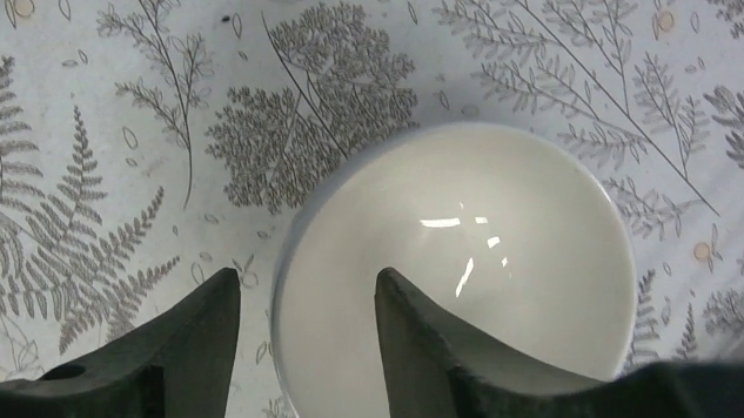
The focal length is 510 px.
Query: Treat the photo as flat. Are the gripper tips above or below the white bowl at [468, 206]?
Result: below
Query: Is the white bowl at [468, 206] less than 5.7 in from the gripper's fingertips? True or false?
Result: true
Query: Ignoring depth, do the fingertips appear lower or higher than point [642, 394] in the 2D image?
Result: higher
